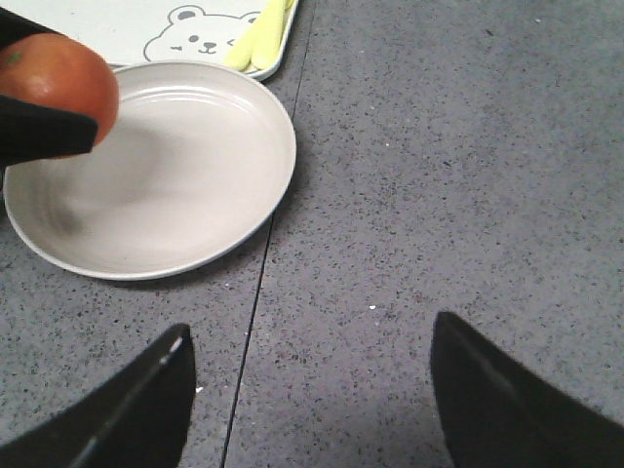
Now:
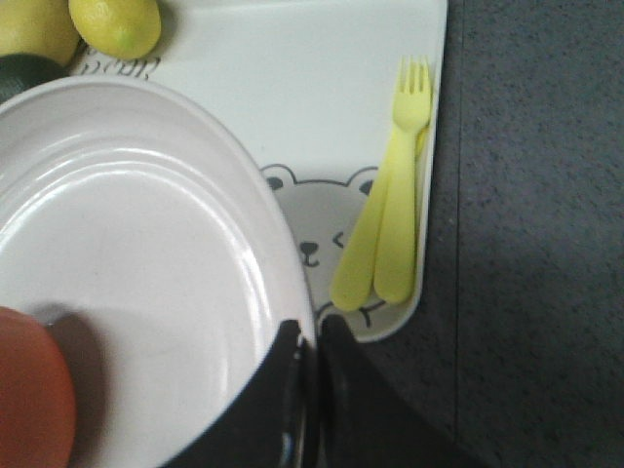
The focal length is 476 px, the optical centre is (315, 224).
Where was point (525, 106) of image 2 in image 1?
out of view
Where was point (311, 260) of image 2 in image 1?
[210, 51]
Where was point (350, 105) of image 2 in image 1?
out of view
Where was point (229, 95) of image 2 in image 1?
out of view
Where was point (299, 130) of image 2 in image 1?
out of view
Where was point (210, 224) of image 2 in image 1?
out of view
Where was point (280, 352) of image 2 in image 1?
on the gripper
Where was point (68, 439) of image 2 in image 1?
out of view
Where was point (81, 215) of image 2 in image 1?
out of view
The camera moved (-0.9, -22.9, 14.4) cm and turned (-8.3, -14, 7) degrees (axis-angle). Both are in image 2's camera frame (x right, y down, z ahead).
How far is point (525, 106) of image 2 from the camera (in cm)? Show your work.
Same point in image 1: out of view, so can't triangulate
Depth ≈ 27.5 cm
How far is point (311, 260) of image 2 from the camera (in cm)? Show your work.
Same point in image 1: (210, 51)
Lens distortion: small
Without the rotation = (210, 51) rotated by (8.3, 14, -7) degrees = (300, -18)
Disparity in y = -18 - 260 = -278 px
Pixels from centre = -18 - 224 = -242 px
Depth = (focal length · move down - pixels from centre · move ahead) / disparity = (476 · (-22.9) - (-242) · 14.4) / (-278) = (-10900.4 - (-3484.8)) / (-278) = -7415.6 / (-278) = 26.7 cm
